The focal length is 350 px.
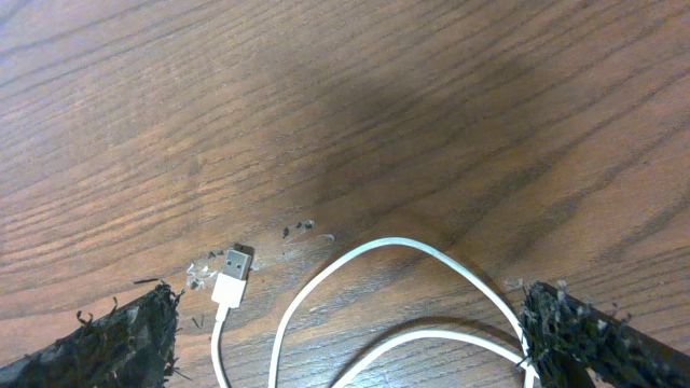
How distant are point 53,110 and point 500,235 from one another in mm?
278

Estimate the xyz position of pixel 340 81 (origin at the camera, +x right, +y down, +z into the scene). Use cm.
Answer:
(-0.1, -5.8, 18.2)

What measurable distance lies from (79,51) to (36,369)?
0.244 m

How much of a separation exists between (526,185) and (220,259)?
0.494 feet

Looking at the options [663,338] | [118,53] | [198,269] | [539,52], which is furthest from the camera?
[118,53]

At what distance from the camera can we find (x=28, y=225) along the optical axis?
8.46 inches

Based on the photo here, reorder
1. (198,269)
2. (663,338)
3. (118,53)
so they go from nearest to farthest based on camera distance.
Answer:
1. (663,338)
2. (198,269)
3. (118,53)

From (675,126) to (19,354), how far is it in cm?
34.8

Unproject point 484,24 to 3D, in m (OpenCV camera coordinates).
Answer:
(0.069, -0.082, 0.168)

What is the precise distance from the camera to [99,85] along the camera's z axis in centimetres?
22.1

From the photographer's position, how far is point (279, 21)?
0.647 ft

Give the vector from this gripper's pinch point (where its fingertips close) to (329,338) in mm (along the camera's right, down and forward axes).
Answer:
(-6, 32, 65)

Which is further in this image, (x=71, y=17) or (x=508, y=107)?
(x=71, y=17)

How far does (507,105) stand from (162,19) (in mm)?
210

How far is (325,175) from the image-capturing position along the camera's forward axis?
174 millimetres

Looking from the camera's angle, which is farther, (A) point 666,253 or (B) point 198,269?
(B) point 198,269

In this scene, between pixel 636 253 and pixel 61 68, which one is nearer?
pixel 636 253

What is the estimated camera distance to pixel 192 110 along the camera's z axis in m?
0.200

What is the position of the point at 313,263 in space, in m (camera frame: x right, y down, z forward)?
(-0.014, 0.034, 0.168)

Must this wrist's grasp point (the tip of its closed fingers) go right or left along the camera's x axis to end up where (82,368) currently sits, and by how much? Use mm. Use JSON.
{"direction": "left", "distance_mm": 48}

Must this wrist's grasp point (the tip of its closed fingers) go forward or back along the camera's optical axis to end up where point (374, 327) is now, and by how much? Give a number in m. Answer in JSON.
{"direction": "forward", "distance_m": 0.061}

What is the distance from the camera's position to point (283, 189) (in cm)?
17.8

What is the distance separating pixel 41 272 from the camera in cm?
20.6

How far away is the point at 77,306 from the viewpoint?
0.196 metres

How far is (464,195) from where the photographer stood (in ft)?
0.515

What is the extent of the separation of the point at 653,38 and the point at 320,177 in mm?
158

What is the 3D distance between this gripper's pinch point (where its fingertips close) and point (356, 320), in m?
0.068
